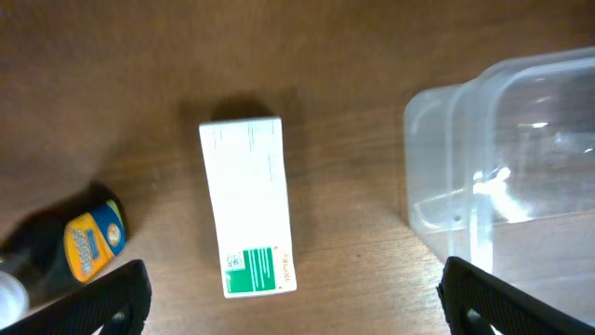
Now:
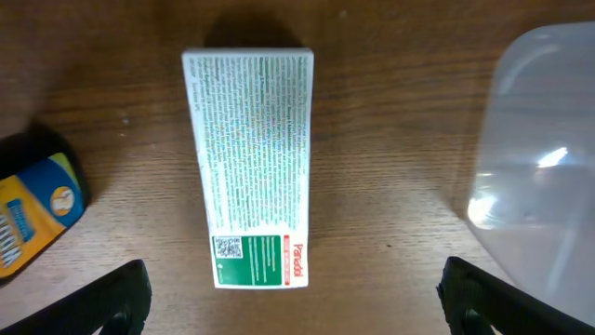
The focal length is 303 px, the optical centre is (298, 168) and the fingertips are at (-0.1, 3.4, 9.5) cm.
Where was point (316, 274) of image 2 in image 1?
[305, 285]
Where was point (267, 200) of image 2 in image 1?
[259, 220]
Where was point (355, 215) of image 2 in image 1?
[329, 232]
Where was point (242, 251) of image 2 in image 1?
[244, 262]
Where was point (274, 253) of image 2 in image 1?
[268, 262]
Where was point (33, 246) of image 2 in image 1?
[97, 263]
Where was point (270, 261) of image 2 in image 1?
[265, 268]
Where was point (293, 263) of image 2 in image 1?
[283, 269]
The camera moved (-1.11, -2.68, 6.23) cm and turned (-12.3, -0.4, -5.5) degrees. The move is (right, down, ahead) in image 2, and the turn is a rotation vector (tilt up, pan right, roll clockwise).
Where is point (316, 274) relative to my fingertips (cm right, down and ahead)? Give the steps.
Same point in image 1: (305, 285)
Lens distortion: small
Without the rotation = (305, 285) rotated by (12.3, 0.4, 5.5) degrees = (299, 215)
Shift in y = 215 - 274 = -59 px
Pixels from centre = 215 - 168 = 47 px
Depth = (focal length · move down - pixels from centre · move ahead) / shift = (303 · (-2.68) - 47 · 6.23) / (-59) = (-812.04 - 292.81) / (-59) = -1104.85 / (-59) = 18.7 cm
Right of the camera = (x - centre x) · depth / focal length = (316 - 298) · 18.7 / 303 = 1.1 cm
Down from the camera = (y - centre y) · depth / focal length = (274 - 168) · 18.7 / 303 = 6.5 cm
From the fingertips = (right, down, depth) - fingertips = (1.1, 6.5, 18.7) - (-0.1, 3.4, 9.5) = (1.2, 3.1, 9.2) cm
Between the fingers? no
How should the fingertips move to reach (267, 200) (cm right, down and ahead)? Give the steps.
Same point in image 1: (259, 220)
Lens distortion: small
Without the rotation = (259, 220) rotated by (12.3, 0.4, 5.5) degrees = (260, 151)
Shift in y = 151 - 200 = -49 px
Pixels from centre = 151 - 168 = -17 px
Depth = (focal length · move down - pixels from centre · move ahead) / shift = (303 · (-2.68) - (-17) · 6.23) / (-49) = (-812.04 - (-105.91)) / (-49) = -706.13 / (-49) = 14.4 cm
Right of the camera = (x - centre x) · depth / focal length = (267 - 298) · 14.4 / 303 = -1.5 cm
Down from the camera = (y - centre y) · depth / focal length = (200 - 168) · 14.4 / 303 = 1.5 cm
From the fingertips = (right, down, depth) - fingertips = (-1.5, 1.5, 14.4) - (-0.1, 3.4, 9.5) = (-1.4, -1.9, 4.9) cm
Between the fingers? no
